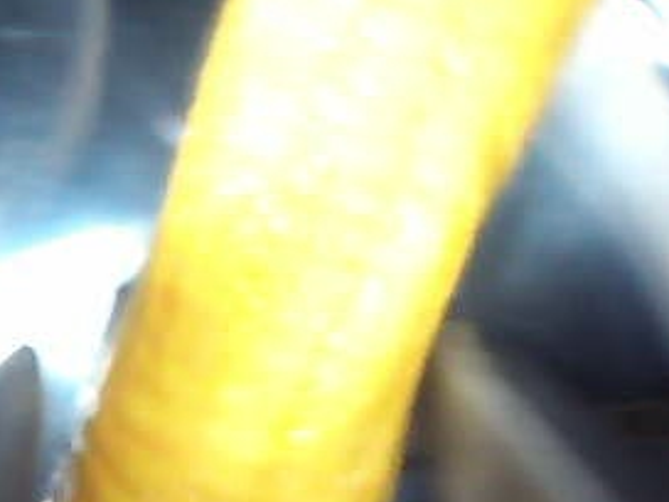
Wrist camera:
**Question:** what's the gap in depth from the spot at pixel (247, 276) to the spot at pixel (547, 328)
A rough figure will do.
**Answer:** 8 cm

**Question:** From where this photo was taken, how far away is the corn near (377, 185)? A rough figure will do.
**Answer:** 11 cm

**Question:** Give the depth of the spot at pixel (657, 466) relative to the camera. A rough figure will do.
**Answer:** 10 cm

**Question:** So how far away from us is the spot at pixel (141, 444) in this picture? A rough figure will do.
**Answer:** 11 cm

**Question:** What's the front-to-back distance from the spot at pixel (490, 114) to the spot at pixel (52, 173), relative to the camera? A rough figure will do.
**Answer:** 6 cm

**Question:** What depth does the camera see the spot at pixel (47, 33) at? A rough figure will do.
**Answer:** 17 cm

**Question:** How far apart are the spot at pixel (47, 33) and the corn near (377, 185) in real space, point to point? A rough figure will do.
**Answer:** 8 cm

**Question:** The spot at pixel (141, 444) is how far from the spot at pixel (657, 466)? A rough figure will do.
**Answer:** 5 cm

